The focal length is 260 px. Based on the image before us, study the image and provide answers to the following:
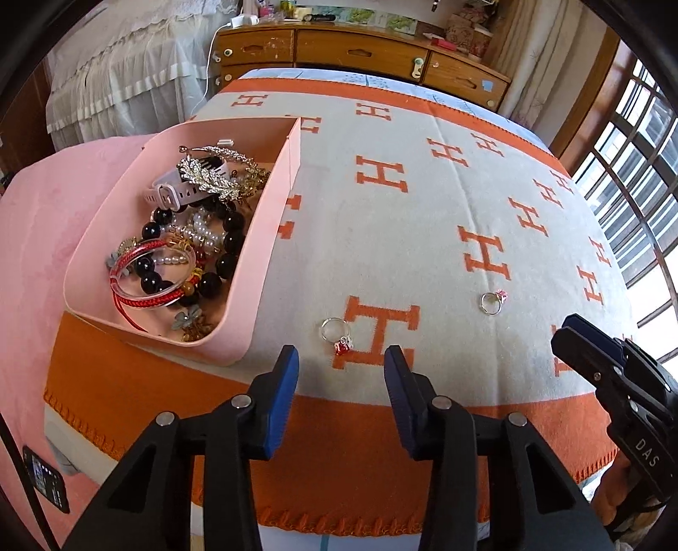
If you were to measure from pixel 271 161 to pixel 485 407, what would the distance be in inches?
9.88

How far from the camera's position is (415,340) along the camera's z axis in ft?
0.487

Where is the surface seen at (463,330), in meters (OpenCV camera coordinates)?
(0.082, 0.028, 0.154)

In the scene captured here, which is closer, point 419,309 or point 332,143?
point 419,309

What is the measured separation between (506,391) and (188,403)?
0.194 m

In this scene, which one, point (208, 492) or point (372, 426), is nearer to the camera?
point (208, 492)

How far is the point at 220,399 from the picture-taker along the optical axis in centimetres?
12.1

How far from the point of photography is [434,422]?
2.81 inches

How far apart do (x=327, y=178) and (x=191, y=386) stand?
7.30 inches

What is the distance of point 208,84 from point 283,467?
134.4 cm

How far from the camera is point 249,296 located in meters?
0.128

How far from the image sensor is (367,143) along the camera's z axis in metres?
0.243

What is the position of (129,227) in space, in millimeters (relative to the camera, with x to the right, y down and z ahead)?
(-165, -48, 154)

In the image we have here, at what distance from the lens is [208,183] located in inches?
5.61

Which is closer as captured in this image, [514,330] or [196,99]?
[514,330]

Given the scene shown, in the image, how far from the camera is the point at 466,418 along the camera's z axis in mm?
67

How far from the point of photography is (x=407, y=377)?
0.093 m

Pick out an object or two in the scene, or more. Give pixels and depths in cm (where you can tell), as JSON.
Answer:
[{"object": "pink tray", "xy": [263, 237], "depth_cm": 14.1}, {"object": "red stone", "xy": [342, 348], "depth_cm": 14.2}, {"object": "pink cover", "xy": [38, 237]}, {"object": "phone", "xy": [45, 477]}]
